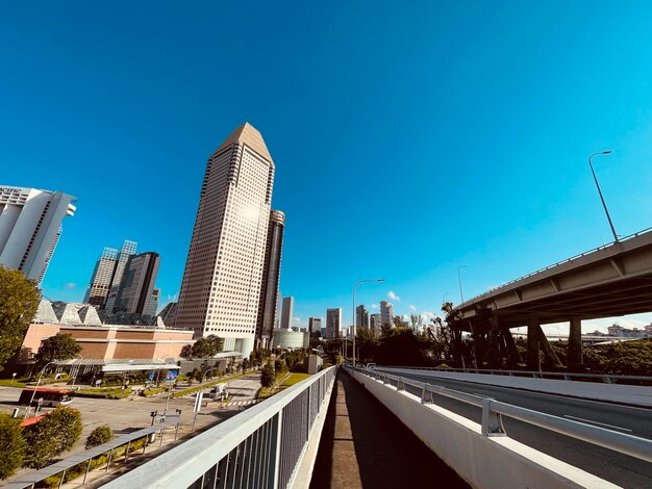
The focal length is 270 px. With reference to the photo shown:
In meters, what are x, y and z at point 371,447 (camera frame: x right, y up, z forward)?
(0.96, -4.33, 5.84)

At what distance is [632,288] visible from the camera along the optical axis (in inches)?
859

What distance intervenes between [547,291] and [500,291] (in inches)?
324

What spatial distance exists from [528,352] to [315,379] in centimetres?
4616

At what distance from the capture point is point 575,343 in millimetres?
36281

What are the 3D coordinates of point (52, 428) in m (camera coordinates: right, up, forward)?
(-20.50, -13.78, 20.58)

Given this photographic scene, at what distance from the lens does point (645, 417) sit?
8.24m

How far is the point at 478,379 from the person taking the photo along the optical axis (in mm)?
21344

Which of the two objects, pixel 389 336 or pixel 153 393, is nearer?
pixel 153 393

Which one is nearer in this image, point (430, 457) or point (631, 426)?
point (430, 457)

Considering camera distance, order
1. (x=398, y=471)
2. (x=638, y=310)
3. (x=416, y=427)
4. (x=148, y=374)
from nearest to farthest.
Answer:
(x=398, y=471), (x=416, y=427), (x=638, y=310), (x=148, y=374)

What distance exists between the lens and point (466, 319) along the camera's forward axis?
151 ft

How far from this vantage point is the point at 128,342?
69375 mm

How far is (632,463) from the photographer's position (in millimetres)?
4367

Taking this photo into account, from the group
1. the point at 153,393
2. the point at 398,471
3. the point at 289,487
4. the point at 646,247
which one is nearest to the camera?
the point at 289,487

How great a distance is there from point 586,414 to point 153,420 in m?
39.5

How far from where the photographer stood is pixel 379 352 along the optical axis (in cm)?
6419

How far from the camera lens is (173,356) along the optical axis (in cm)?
7988

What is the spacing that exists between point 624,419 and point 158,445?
35271mm

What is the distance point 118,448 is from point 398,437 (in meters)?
31.8

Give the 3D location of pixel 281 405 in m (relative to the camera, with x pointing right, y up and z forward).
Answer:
(-0.47, -1.71, 2.92)

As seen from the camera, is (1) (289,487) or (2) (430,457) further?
(2) (430,457)

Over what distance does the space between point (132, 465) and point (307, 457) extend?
28535 millimetres
